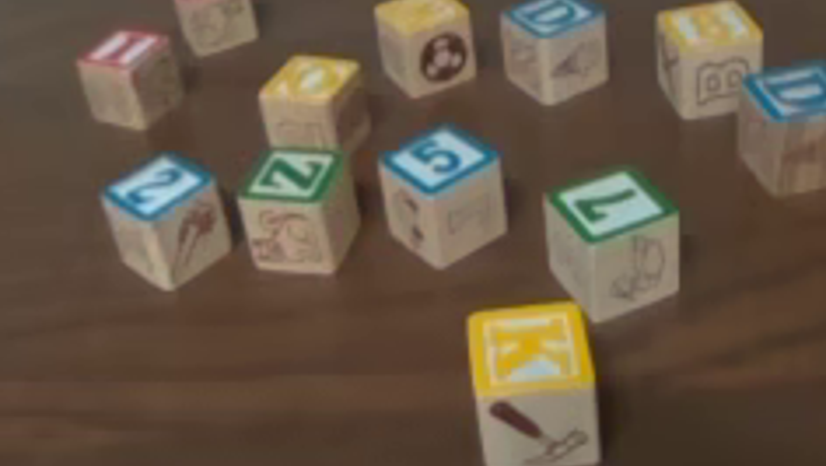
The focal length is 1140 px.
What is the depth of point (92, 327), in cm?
37.8
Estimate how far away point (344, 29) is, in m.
0.527
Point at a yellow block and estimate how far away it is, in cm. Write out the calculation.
Location: (526, 341)
Opposite edges: (470, 358), (585, 343)
Apparent size = sqrt((585 - 470)^2 + (358 - 343)^2) = 116 px
Actual size ≈ 3.0 cm
Distance = focal length * actual size / apparent size = 1140 * 3.0 / 116 = 29.5 cm
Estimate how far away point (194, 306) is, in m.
0.380
